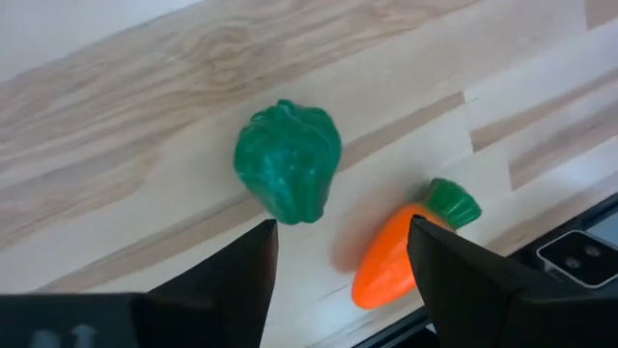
1. How far should the jaws open to grab the green pepper at [287, 160], in centimeters?
Around 4.5 centimeters
2. Quick one: depth of the green pepper at [287, 160], in centimeters?
Around 12.7 centimeters
